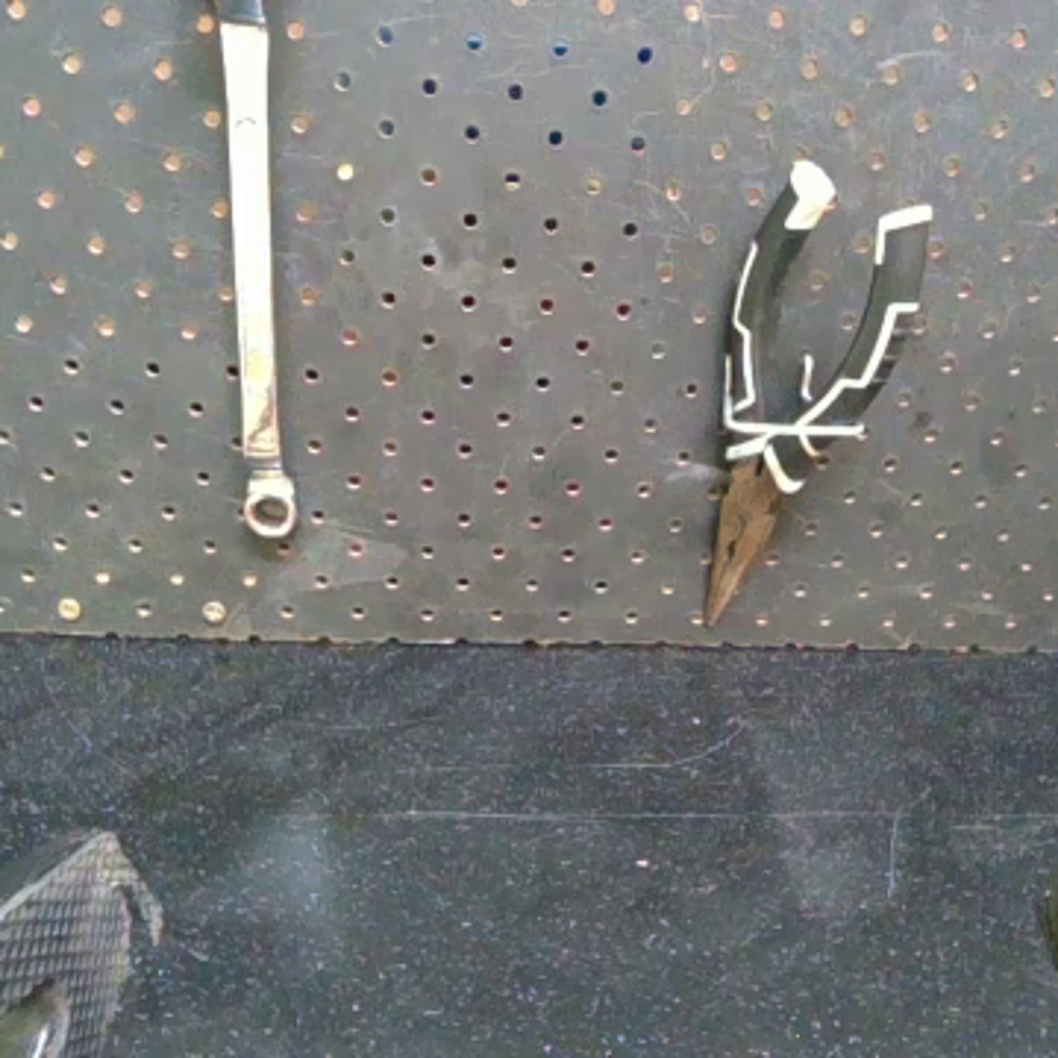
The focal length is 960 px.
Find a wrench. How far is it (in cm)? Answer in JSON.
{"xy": [268, 459], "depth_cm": 33.2}
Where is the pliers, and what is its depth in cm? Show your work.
Position in the image: (783, 421)
Endpoints: (727, 381), (862, 432)
Size in the image = √((862 − 727)² + (432 − 381)²) = 144 px
True size ≈ 4.8 cm
Distance from the camera = focal length × true size ÷ size in the image = 960 × 4.8 ÷ 144 = 32.0 cm
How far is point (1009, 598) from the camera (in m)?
0.381
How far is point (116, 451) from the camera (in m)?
0.328
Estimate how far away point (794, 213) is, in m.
0.293
